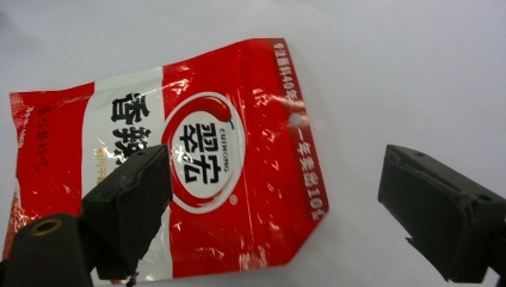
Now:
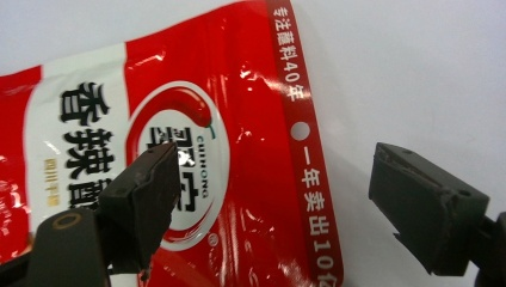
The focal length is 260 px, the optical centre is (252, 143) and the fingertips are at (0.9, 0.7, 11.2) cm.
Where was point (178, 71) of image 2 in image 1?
[205, 85]
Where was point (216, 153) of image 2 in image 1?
[235, 140]
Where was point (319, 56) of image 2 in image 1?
[306, 77]
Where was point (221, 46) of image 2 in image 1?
[237, 68]
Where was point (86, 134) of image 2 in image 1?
[130, 131]
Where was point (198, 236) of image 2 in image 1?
[222, 199]
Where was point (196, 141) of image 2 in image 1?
[219, 132]
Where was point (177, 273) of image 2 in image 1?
[205, 229]
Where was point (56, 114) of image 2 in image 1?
[109, 115]
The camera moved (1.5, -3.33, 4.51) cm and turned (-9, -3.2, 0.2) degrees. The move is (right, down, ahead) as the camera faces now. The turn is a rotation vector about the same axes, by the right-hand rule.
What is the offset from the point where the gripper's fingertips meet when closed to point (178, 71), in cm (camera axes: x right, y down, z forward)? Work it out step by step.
Same point in image 1: (205, 85)
Lens distortion: small
Without the rotation = (205, 85) rotated by (9, 3.2, -0.2) degrees = (218, 41)
Parallax in x = 218 − 178 = 40 px
Pixels from centre = 218 − 252 = -34 px
Depth = (focal length × move right − pixels from centre × move ahead) ÷ parallax = (260 × 1.5 − (-34) × 4.51) ÷ 40 = (390 − (-153.34)) ÷ 40 = 543.34 ÷ 40 = 13.6 cm
Right of the camera = (x − centre x) × depth ÷ focal length = (178 − 252) × 13.6 ÷ 260 = -3.9 cm
Down from the camera = (y − centre y) × depth ÷ focal length = (71 − 143) × 13.6 ÷ 260 = -3.8 cm
Offset = (right, down, depth) − fingertips = (-3.9, -3.8, 13.6) − (0.9, 0.7, 11.2) = (-4.8, -4.5, 2.4) cm
Between the fingers? no
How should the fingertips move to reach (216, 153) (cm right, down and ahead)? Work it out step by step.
Same point in image 1: (235, 140)
Lens distortion: small
Without the rotation = (235, 140) rotated by (9, 3.2, -0.2) degrees = (249, 99)
Parallax in y = 99 − 153 = -54 px
Pixels from centre = 99 − 143 = -44 px
Depth = (focal length × move down − pixels from centre × move ahead) ÷ parallax = (260 × (-3.33) − (-44) × 4.51) ÷ (-54) = (-865.8 − (-198.44)) ÷ (-54) = -667.36 ÷ (-54) = 12.4 cm
Right of the camera = (x − centre x) × depth ÷ focal length = (216 − 252) × 12.4 ÷ 260 = -1.7 cm
Down from the camera = (y − centre y) × depth ÷ focal length = (153 − 143) × 12.4 ÷ 260 = 0.5 cm
Offset = (right, down, depth) − fingertips = (-1.7, 0.5, 12.4) − (0.9, 0.7, 11.2) = (-2.6, -0.2, 1.2) cm
Between the fingers? maybe
